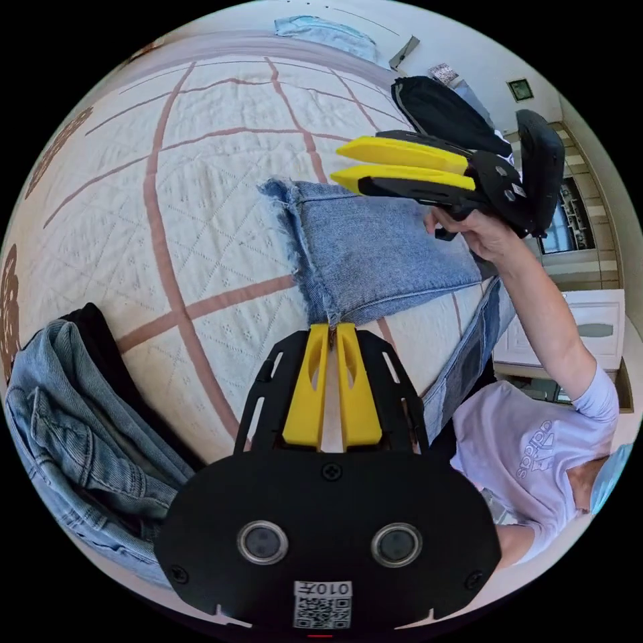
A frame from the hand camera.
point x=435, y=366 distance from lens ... 25.8 cm.
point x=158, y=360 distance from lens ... 11.4 cm.
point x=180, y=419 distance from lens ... 11.9 cm.
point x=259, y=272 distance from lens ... 15.5 cm.
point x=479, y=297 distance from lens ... 36.4 cm.
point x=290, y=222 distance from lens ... 15.9 cm.
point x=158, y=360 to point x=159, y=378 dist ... 1.5 cm.
